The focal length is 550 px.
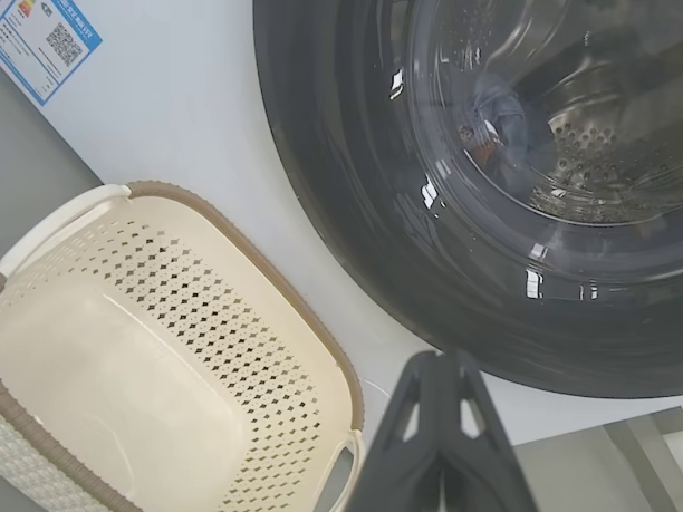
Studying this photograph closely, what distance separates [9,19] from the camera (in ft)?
1.562

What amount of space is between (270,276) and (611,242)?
0.287m

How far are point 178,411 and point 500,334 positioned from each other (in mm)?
303

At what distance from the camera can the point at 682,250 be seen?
0.365 meters

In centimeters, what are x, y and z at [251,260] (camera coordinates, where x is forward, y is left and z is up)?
(48.5, 7.4, -0.4)

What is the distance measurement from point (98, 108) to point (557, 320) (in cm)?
40.7

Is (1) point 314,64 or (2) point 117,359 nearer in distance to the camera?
(1) point 314,64

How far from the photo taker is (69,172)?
0.541m

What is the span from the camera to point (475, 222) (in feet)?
1.374

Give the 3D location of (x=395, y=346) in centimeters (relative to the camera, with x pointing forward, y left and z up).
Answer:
(51.0, -5.1, -8.5)

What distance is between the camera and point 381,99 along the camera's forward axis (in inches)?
15.02

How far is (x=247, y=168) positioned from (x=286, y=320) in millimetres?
139

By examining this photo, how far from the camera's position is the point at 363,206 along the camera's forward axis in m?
0.408

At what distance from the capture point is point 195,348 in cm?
54.1

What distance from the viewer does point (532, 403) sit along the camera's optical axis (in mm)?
487

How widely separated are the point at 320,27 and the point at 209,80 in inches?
4.58

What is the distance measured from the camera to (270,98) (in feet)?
1.276

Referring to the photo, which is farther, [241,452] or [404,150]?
[241,452]

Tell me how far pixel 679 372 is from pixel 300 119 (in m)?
0.334

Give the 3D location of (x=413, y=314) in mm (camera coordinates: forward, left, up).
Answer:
(430, -57, -47)
